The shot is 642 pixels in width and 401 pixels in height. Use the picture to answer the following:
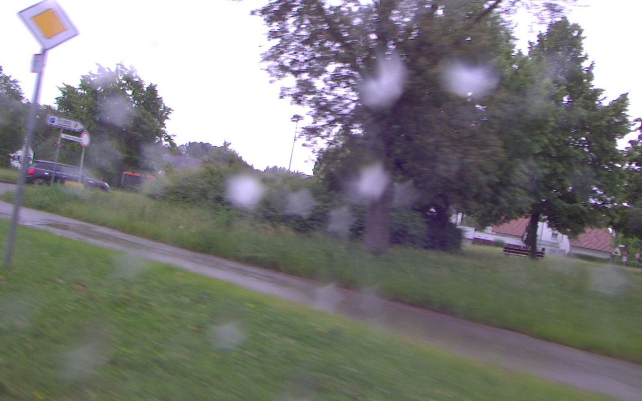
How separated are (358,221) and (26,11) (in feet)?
29.8

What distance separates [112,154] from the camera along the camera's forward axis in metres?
33.9

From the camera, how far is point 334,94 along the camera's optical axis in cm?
1011

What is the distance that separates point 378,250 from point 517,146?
7499 millimetres

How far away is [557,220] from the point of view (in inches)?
795

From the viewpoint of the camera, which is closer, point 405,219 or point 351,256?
point 351,256

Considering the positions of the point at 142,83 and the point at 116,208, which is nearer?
the point at 116,208

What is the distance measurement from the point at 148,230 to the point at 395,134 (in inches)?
234

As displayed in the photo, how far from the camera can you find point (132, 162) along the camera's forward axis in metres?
34.2

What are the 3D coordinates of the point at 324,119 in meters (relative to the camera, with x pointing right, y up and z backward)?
(0.09, 1.56, -9.32)

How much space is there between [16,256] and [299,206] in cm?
773

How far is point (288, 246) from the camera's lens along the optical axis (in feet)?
31.4

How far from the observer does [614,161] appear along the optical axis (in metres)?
19.7

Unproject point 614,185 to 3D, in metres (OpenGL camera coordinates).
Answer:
(12.80, 0.65, -19.43)

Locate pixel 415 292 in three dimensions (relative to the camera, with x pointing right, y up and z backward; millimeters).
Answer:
(1441, -1346, -7015)

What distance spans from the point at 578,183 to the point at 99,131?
1185 inches

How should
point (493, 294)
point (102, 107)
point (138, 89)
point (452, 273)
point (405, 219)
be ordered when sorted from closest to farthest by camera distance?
point (493, 294) < point (452, 273) < point (405, 219) < point (102, 107) < point (138, 89)

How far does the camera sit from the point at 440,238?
51.2 ft

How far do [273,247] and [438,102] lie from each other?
157 inches

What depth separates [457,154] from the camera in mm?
8630

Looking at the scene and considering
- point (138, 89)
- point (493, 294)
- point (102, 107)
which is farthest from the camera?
point (138, 89)

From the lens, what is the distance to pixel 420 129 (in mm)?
8693

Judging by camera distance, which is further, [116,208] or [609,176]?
[609,176]
